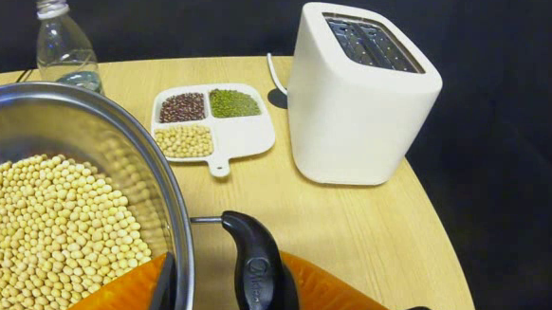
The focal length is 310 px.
[request] Please tell me the depth of the divided dish seen at column 211, row 121 as seen from the camera. Answer in cm.
[reply] 36.6 cm
[request] Please tell me the depth of the toaster seen at column 361, row 98 as seen from the camera. Answer in cm.
[reply] 24.8 cm
[request] Please tell me the depth of point column 286, row 269 as seen from the camera. Answer in cm.
[reply] 12.1 cm
[request] Please tell me the depth of point column 305, row 208 as seen from the camera. Answer in cm.
[reply] 31.2 cm
[request] Please tell me the depth of point column 377, row 79 as seen from the camera. Answer in cm.
[reply] 23.8 cm
[request] Please tell me the depth of point column 88, row 147 as seen from the camera. Answer in cm.
[reply] 17.7 cm
[request] How far back from the lens is point column 294, row 122? Answer in cm.
[reply] 35.2 cm
